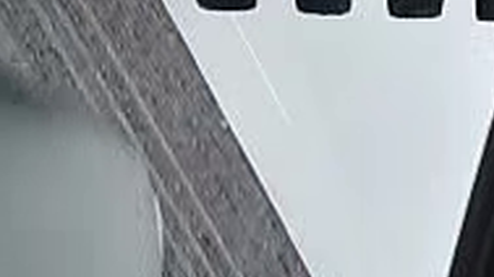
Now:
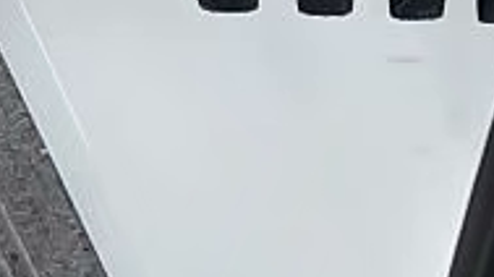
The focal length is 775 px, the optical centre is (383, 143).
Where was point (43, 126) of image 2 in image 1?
[224, 96]
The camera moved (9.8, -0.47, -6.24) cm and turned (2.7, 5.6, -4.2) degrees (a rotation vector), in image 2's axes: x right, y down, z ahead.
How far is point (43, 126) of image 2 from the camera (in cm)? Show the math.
Same point in image 1: (224, 96)
Lens distortion: small
Without the rotation = (224, 96) rotated by (-2.7, -5.6, 4.2) degrees = (146, 117)
Parallax in x = 146 - 43 = 103 px
Pixels from centre = 146 - 383 = -237 px
Depth = (focal length · move right - pixels from centre · move ahead) / parallax = (775 · 9.8 - (-237) · (-6.24)) / 103 = (7595 - 1478.88) / 103 = 6116.12 / 103 = 59.4 cm
